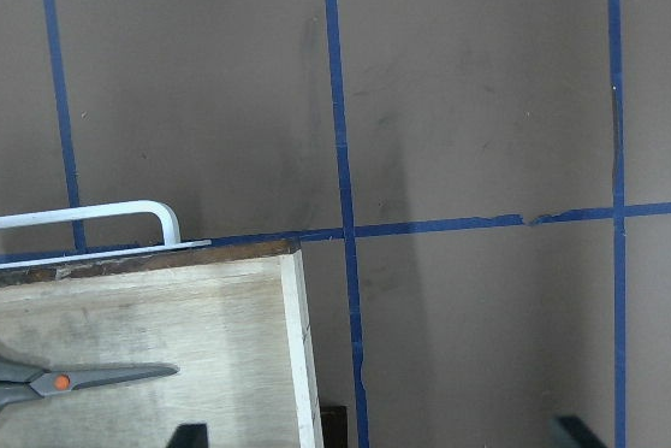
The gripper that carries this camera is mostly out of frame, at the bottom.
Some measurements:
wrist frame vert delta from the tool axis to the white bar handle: up by 0.032 meters
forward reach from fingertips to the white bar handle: 0.208 meters
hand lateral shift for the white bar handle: left by 0.118 meters
